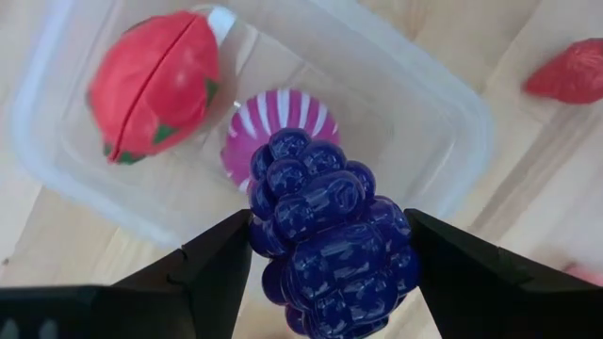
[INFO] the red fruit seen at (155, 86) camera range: 12 cm
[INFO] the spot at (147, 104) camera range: 12 cm
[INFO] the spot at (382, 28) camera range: 16 cm
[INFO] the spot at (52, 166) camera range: 18 cm
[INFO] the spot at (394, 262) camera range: 8 cm
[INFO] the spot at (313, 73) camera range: 17 cm
